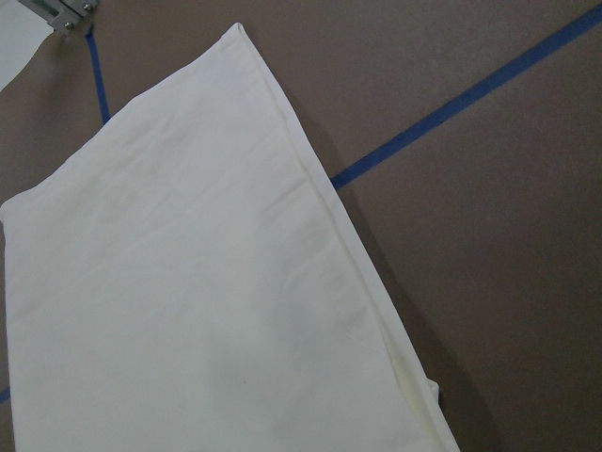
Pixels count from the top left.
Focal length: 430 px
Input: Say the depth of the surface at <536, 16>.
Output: Estimated at 25.4 cm.
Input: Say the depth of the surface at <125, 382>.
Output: Estimated at 31.9 cm.
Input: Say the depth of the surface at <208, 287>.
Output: Estimated at 30.9 cm.
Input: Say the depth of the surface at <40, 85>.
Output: Estimated at 52.6 cm.
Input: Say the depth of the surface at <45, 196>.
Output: Estimated at 44.5 cm.
